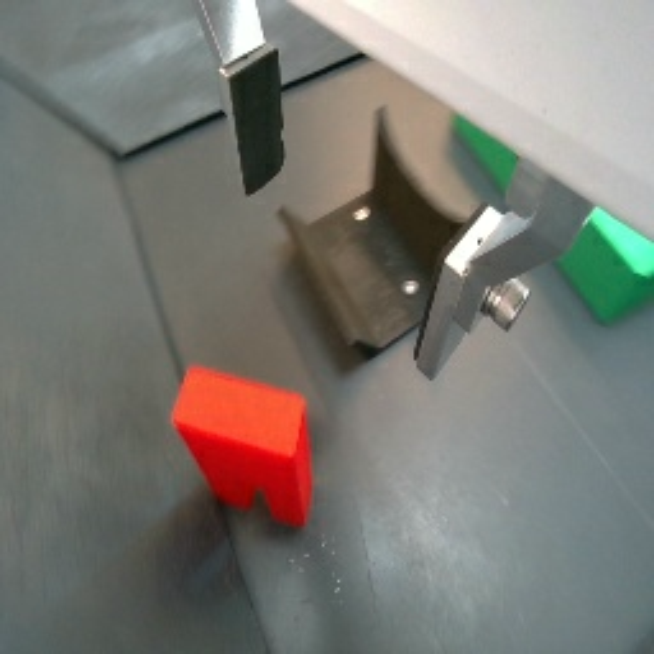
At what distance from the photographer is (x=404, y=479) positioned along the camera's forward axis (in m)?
0.281

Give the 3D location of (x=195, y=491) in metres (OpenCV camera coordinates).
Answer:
(-0.082, 0.081, 0.261)

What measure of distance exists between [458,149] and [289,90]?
207mm

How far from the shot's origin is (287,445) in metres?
0.188

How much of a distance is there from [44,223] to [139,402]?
139 millimetres

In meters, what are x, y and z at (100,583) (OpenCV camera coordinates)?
(-0.109, 0.096, 0.196)

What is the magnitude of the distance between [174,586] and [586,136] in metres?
0.237

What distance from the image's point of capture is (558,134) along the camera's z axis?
6.3cm

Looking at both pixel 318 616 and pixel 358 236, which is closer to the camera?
pixel 318 616

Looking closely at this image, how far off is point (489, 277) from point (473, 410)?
21.8 centimetres

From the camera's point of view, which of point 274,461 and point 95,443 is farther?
point 95,443

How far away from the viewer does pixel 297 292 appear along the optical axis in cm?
35.4

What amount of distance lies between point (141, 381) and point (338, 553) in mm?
163

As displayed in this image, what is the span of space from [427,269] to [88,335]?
0.882 feet

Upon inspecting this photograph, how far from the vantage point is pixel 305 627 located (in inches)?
9.61

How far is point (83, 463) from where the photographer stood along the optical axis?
0.733ft

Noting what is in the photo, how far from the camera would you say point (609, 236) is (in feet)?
1.010

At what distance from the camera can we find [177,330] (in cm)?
33.9

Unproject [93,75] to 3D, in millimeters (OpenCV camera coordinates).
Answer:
(-239, -199, 417)

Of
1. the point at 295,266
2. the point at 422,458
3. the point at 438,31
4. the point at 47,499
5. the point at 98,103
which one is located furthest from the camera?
the point at 98,103

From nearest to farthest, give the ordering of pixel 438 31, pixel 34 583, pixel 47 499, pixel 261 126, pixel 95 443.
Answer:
pixel 438 31
pixel 261 126
pixel 34 583
pixel 47 499
pixel 95 443

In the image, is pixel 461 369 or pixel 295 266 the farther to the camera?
pixel 295 266

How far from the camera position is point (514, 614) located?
244 mm
